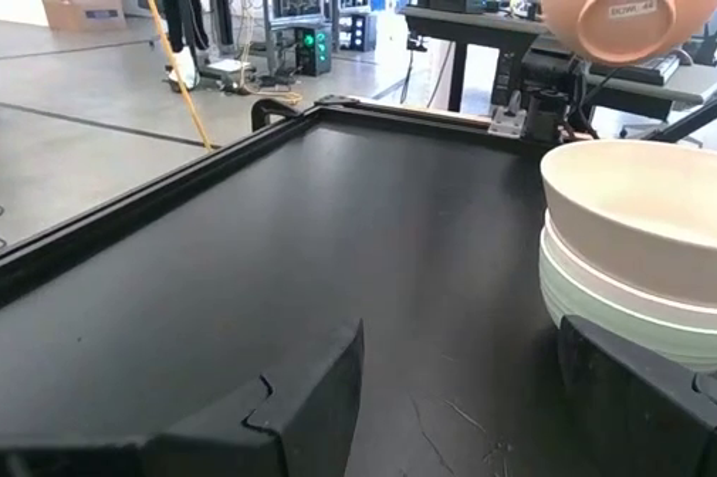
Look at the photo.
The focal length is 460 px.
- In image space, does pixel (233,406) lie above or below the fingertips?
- In the photo, pixel (233,406) is below the fingertips.
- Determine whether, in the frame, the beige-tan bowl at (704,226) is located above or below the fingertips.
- The beige-tan bowl at (704,226) appears above the fingertips in the frame.
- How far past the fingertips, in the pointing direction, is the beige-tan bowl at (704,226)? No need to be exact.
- About 22 centimetres along the axis.
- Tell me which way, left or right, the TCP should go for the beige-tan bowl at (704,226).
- Should be right.
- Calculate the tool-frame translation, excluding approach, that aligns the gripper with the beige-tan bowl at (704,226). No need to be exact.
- It's 19 centimetres to the right and 3 centimetres down in the gripper's frame.
